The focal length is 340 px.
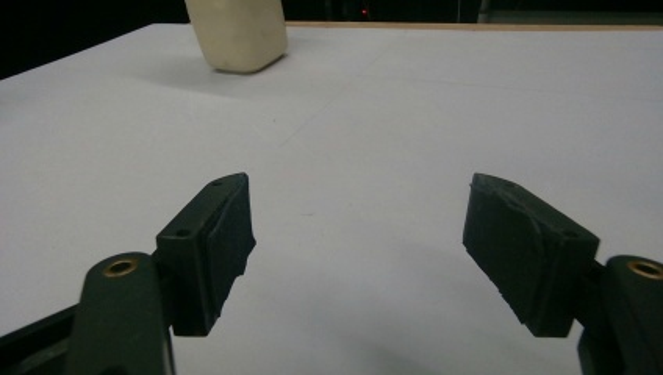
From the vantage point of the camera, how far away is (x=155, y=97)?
13.95 inches

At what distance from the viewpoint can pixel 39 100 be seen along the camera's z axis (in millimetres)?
390

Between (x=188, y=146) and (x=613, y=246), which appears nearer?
(x=613, y=246)

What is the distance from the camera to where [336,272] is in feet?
0.52

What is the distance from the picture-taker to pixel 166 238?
6.8cm

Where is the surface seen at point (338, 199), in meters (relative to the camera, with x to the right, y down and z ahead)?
(0.004, 0.007, 0.197)

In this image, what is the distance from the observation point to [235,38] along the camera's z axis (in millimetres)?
343

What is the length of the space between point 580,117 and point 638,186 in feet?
0.23

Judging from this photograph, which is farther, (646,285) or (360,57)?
(360,57)

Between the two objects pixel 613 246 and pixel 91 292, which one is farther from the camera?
pixel 613 246

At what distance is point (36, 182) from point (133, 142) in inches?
2.83

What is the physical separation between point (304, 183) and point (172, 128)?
0.15 metres

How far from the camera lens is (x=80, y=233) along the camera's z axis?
20.3 centimetres

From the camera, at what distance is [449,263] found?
155mm

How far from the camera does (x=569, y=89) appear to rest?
0.26 metres

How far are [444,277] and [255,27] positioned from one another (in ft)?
1.02

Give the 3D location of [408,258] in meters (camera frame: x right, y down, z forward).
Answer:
(0.037, 0.034, 0.160)
